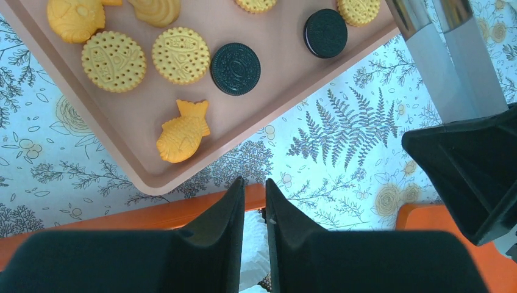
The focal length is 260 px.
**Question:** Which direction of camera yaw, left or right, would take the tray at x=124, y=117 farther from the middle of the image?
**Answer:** right

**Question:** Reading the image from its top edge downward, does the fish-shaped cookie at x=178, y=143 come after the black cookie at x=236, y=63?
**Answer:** yes

